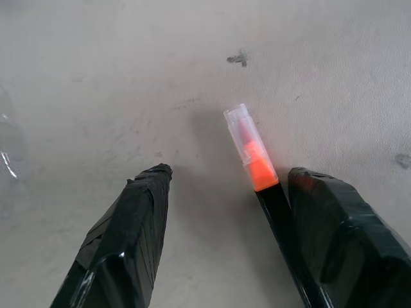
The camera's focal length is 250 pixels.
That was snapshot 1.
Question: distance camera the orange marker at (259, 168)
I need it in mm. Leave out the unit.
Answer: 95

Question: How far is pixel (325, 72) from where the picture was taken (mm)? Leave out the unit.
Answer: 101

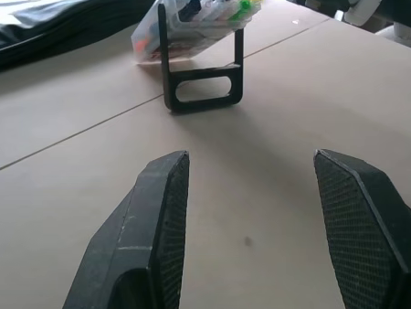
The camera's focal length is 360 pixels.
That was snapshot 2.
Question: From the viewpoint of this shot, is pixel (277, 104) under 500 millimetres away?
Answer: Yes

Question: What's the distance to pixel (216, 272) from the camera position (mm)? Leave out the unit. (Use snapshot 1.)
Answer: 96

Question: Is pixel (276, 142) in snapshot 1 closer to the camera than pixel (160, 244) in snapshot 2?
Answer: No

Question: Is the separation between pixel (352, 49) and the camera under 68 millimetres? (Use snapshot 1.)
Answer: No

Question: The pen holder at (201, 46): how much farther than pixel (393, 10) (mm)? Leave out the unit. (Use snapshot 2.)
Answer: 134

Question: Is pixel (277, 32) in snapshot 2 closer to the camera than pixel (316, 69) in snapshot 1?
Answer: No

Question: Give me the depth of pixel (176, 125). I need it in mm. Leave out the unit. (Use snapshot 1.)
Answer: 109

